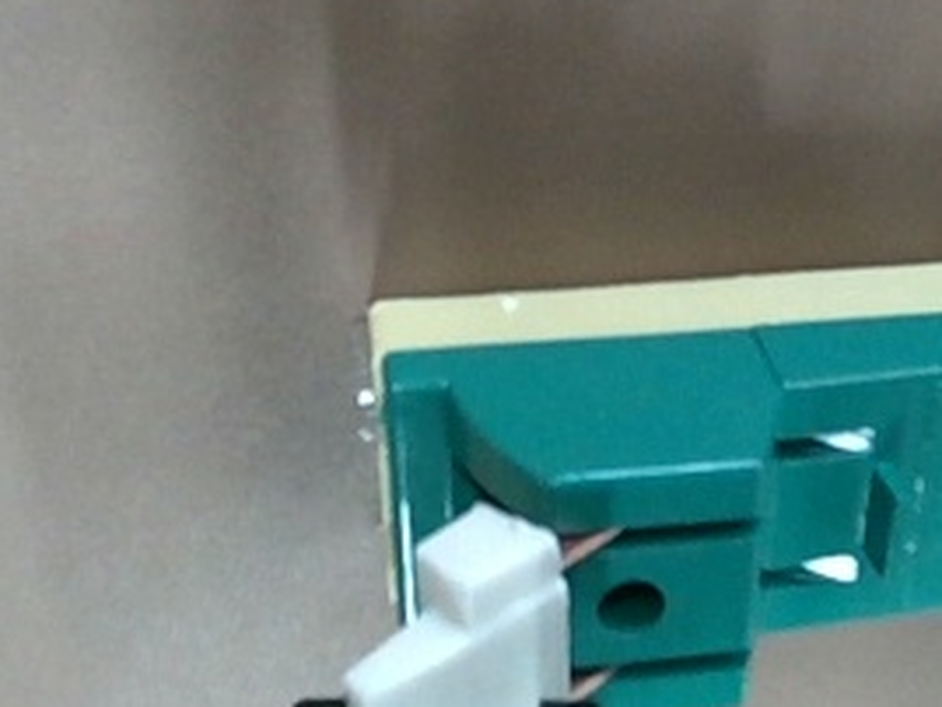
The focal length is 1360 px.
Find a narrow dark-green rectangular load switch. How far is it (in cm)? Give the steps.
Location: (845, 446)
Edges: (793, 273), (817, 626)
Size in the image = sqrt((817 - 793)^2 + (626 - 273)^2) = 354 px
Real size ≈ 5.0 cm
Distance from the camera = focal length * real size / size in the image = 1360 * 5.0 / 354 = 19.2 cm
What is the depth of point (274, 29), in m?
0.171
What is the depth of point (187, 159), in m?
0.178
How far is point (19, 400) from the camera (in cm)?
19.1
